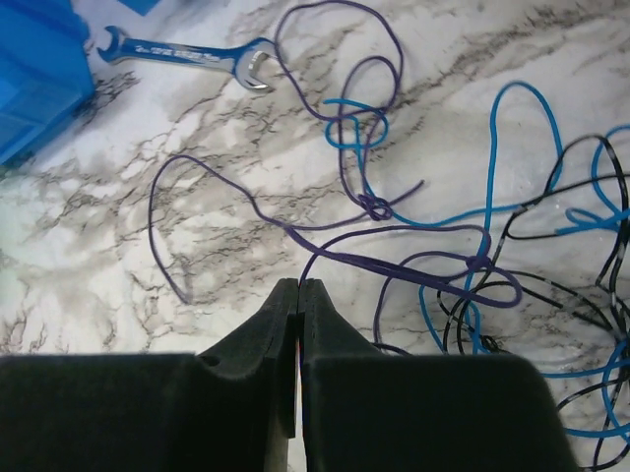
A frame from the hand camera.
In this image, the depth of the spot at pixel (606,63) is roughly 156 mm.
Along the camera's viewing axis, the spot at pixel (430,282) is 184 mm out.
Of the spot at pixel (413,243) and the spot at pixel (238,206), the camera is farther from the spot at pixel (238,206).
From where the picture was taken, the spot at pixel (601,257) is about 157 mm away.
